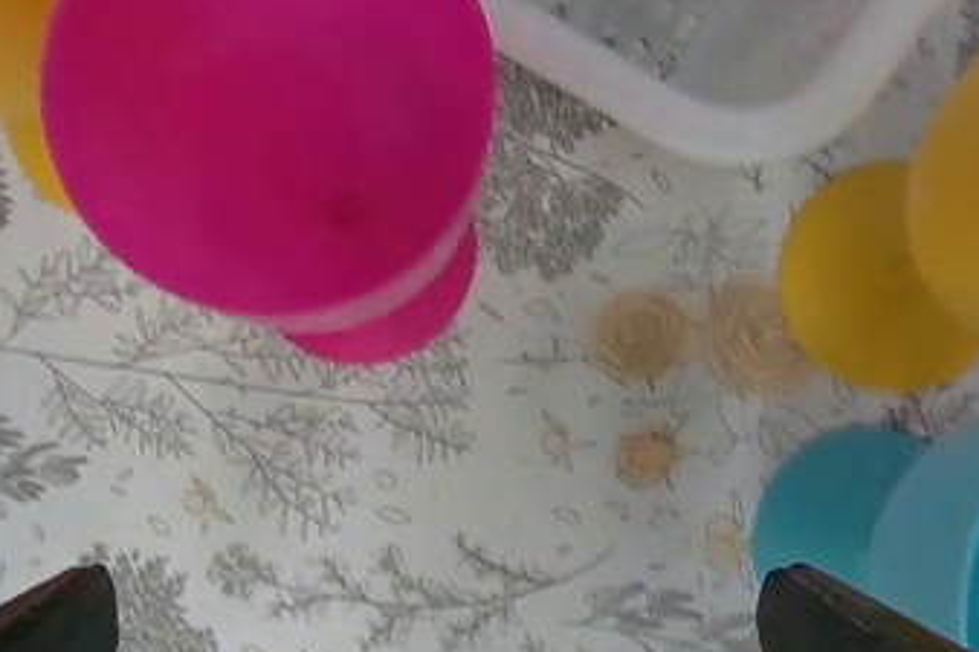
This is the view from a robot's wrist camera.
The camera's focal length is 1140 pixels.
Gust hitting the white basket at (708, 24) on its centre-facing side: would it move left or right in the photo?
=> right
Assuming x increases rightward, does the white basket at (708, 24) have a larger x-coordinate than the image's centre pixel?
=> yes
